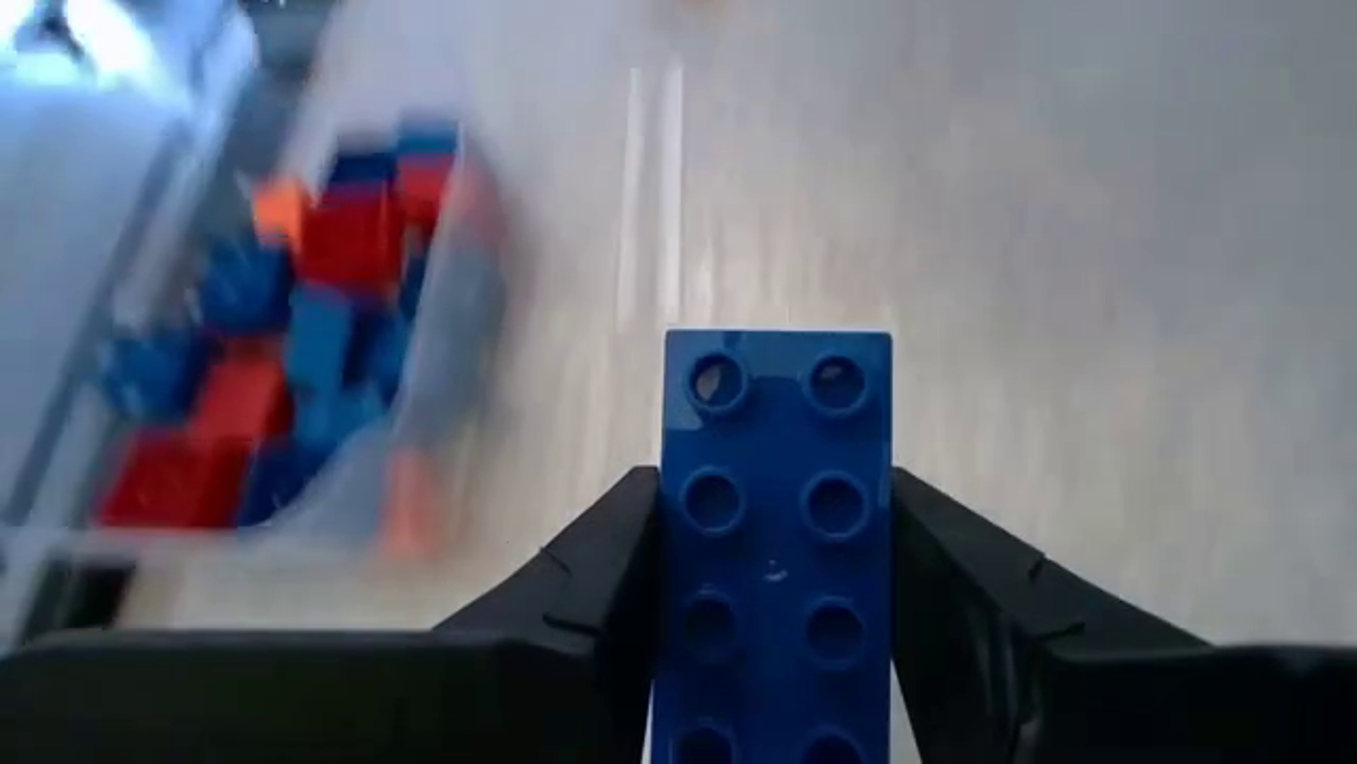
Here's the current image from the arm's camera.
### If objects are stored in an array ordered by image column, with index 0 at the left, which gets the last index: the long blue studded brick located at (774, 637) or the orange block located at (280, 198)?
the long blue studded brick

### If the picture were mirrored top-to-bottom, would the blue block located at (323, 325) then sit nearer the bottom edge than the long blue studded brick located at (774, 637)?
yes

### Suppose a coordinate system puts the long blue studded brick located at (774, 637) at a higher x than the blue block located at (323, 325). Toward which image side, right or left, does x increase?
right

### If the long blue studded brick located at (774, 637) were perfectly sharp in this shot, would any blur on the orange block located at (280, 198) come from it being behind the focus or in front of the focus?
behind the focus

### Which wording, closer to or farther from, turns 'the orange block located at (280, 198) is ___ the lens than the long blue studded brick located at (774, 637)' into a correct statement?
farther from

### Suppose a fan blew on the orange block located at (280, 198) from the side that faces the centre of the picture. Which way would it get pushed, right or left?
left

